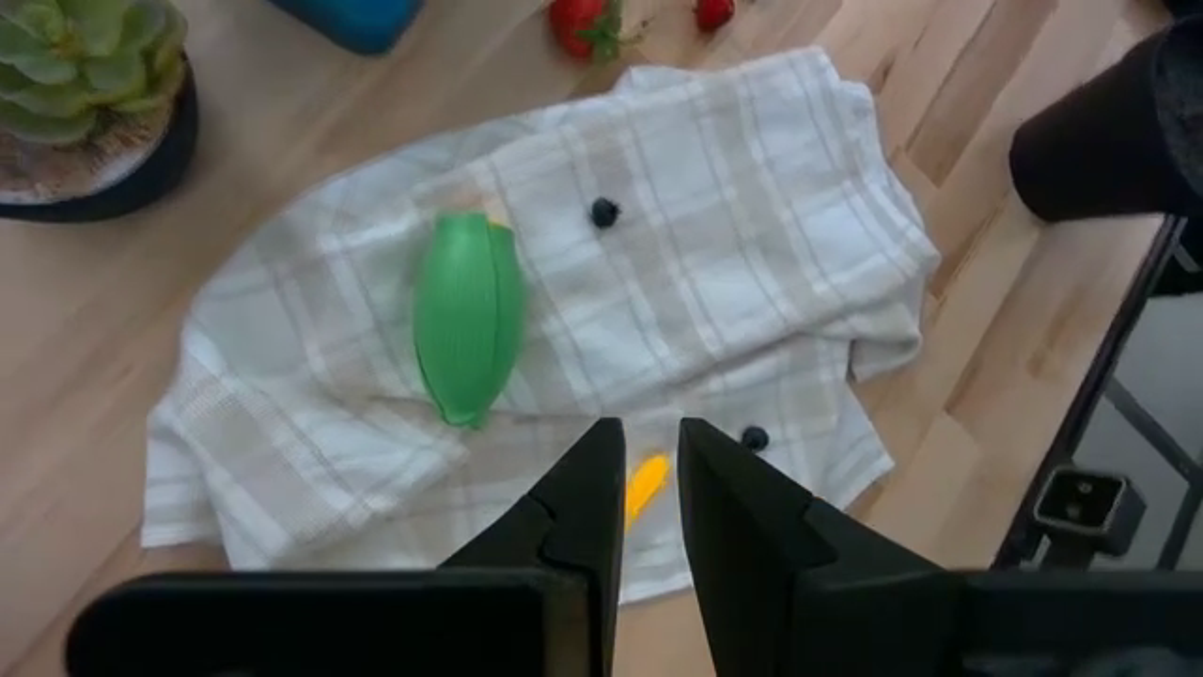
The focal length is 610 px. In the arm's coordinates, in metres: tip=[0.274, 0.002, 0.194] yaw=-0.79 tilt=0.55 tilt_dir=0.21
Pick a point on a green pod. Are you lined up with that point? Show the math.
Green pod: pixel (470, 294)
Spot straight below the gripper: (497, 424)
Gap right in the picture: about -0.020 m
Gap up in the picture: about 0.054 m
Picture right, in the arm's axes = (cos(yaw), sin(yaw)) = (cos(-0.79), sin(-0.79)) = (0.704, -0.710)
Picture up, in the arm's axes = (-sin(yaw), cos(yaw)) = (0.710, 0.704)
Move = gap right * picture right + gap up * picture up = -0.020 * (0.704, -0.710) + 0.054 * (0.710, 0.704) = (0.024, 0.052) m
Target = tip + move = (0.274, 0.002) + (0.024, 0.052) = (0.298, 0.054) m
Distance to move = sqrt(0.024^2 + 0.052^2) = 0.057 m
Lined up (within 0.02 m)? 0.057 >= 0.02, so no
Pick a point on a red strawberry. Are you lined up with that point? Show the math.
Red strawberry: pixel (583, 38)
Spot straight below the gripper: (497, 424)
Gap right in the picture: about 0.039 m
Gap up in the picture: about 0.202 m
Picture right, in the arm's axes = (cos(yaw), sin(yaw)) = (cos(-0.79), sin(-0.79)) = (0.704, -0.710)
Picture up, in the arm's axes = (-sin(yaw), cos(yaw)) = (0.710, 0.704)
Move = gap right * picture right + gap up * picture up = 0.039 * (0.704, -0.710) + 0.202 * (0.710, 0.704) = (0.171, 0.115) m
Target = tip + move = (0.274, 0.002) + (0.171, 0.115) = (0.445, 0.117) m
Distance to move = sqrt(0.171^2 + 0.115^2) = 0.206 m
Lined up (within 0.02 m)? 0.206 >= 0.02, so no
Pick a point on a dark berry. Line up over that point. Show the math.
Dark berry: pixel (604, 213)
Spot straight below the gripper: (497, 424)
Gap right in the picture: about 0.046 m
Gap up in the picture: about 0.103 m
Picture right, in the arm's axes = (cos(yaw), sin(yaw)) = (cos(-0.79), sin(-0.79)) = (0.704, -0.710)
Picture up, in the arm's axes = (-sin(yaw), cos(yaw)) = (0.710, 0.704)
Move = gap right * picture right + gap up * picture up = 0.046 * (0.704, -0.710) + 0.103 * (0.710, 0.704) = (0.106, 0.040) m
Target = tip + move = (0.274, 0.002) + (0.106, 0.040) = (0.380, 0.042) m
Distance to move = sqrt(0.106^2 + 0.040^2) = 0.113 m
Lined up already (within 0.02 m)? 0.113 >= 0.02, so no
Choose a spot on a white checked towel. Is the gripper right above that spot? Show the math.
White checked towel: pixel (711, 309)
Spot straight below the gripper: (497, 424)
Gap right in the picture: about 0.113 m
Gap up in the picture: about 0.061 m
Picture right, in the arm's axes = (cos(yaw), sin(yaw)) = (cos(-0.79), sin(-0.79)) = (0.704, -0.710)
Picture up, in the arm's axes = (-sin(yaw), cos(yaw)) = (0.710, 0.704)
Move = gap right * picture right + gap up * picture up = 0.113 * (0.704, -0.710) + 0.061 * (0.710, 0.704) = (0.123, -0.037) m
Target = tip + move = (0.274, 0.002) + (0.123, -0.037) = (0.397, -0.035) m
Distance to move = sqrt(0.123^2 + (-0.037)^2) = 0.128 m
Lined up (within 0.02 m)? 0.128 >= 0.02, so no
